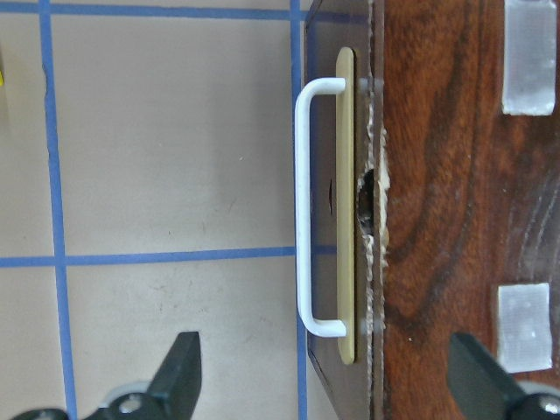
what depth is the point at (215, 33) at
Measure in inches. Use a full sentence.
Measured from the camera, the point at (215, 33) is 16.1 in away.

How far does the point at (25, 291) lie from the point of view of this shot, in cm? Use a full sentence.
The point at (25, 291) has a depth from the camera of 40.8 cm.

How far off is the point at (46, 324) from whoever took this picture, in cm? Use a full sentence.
The z-distance from the camera to the point at (46, 324) is 41.4 cm.

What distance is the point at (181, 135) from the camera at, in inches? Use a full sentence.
From the lens, the point at (181, 135) is about 16.3 in away.

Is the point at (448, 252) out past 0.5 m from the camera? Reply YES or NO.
NO

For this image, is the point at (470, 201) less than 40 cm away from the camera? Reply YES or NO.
YES

